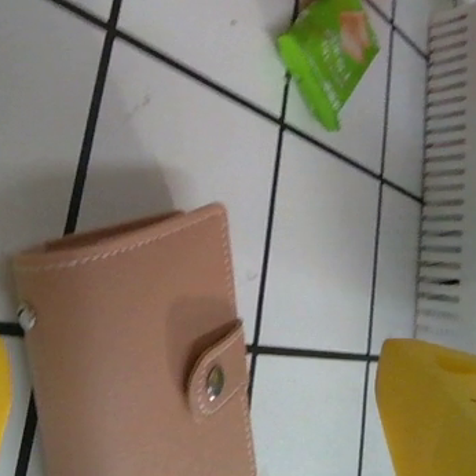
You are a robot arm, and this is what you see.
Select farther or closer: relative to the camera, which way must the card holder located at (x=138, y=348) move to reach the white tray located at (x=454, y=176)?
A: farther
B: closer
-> A
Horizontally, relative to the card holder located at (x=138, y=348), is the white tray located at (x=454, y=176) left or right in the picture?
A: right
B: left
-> A
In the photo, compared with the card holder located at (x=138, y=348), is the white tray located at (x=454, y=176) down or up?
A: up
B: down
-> A
